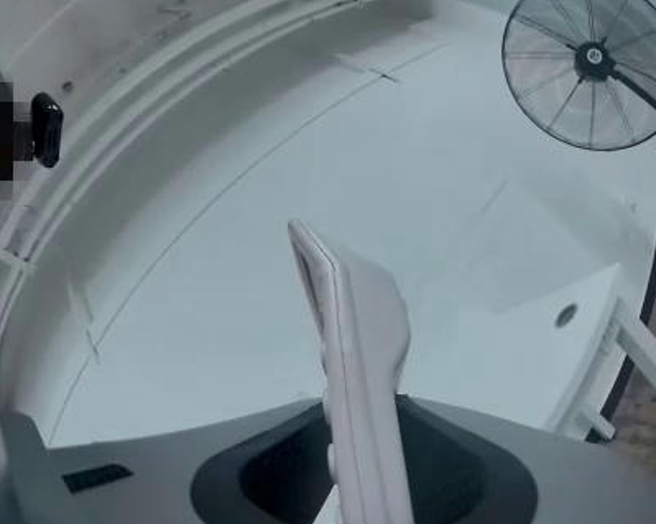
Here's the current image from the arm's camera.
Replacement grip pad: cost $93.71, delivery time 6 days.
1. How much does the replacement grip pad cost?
The replacement grip pad costs $93.71.
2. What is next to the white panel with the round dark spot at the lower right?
White bars are next to the panel, on its right side.
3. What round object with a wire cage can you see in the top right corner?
A fan, partly in view
4. What depth would a depth sensor at the camera report for the spot at <561, 353>? Answer in a sentence.
The camera sees the spot at <561, 353> at a depth of 308 millimeters.
5. Looking at this photo, what's the depth of the spot at <334, 130>? Answer in a sentence.
Relative to the camera, the spot at <334, 130> sits at a depth of 1294 millimeters.
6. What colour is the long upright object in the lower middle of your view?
It is a pale pinkish white.
7. What distance is the spot at <571, 209> from the camera at? Answer in a sentence.
The distance between the camera and the spot at <571, 209> comes out to 857 millimeters.
8. Does the camera see the spot at <377, 227> from a shorter distance than the spot at <158, 165>? Return a boolean.
true
